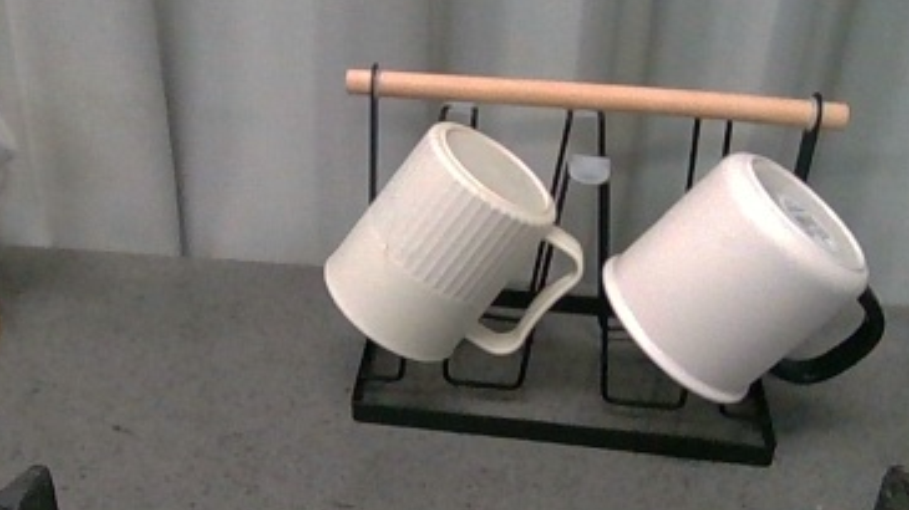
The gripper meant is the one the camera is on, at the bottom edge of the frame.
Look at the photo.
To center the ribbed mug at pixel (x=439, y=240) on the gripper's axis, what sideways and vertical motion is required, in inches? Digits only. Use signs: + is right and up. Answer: [1.0, -6.0]
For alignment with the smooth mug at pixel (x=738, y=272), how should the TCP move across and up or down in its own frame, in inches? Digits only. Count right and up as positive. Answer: [6.2, -5.9]
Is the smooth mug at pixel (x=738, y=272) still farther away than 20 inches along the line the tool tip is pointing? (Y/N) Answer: N.
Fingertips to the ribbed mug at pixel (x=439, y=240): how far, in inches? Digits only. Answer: 14.6
